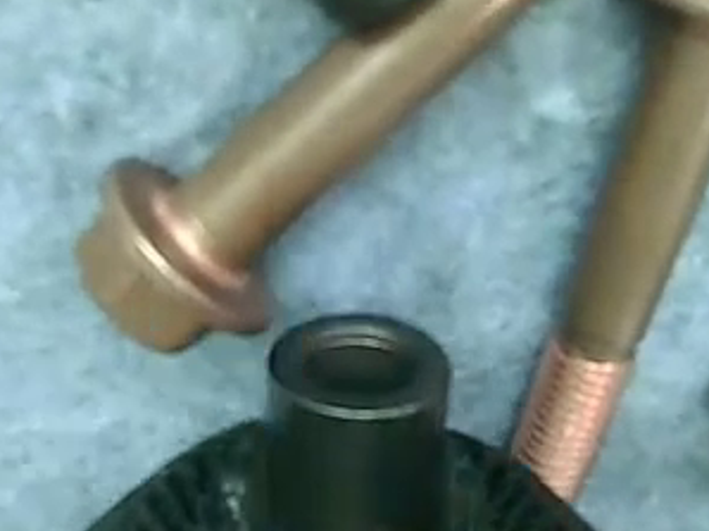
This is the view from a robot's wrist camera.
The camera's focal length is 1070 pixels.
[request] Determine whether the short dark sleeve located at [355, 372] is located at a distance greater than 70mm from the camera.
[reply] Yep.
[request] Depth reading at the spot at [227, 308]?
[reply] 96mm.
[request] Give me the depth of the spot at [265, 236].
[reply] 98mm.
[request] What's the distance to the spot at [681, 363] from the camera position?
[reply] 120mm.
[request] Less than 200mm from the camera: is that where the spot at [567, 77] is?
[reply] Yep.
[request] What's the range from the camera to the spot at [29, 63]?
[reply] 99mm.
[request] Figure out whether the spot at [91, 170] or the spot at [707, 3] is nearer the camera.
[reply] The spot at [707, 3].
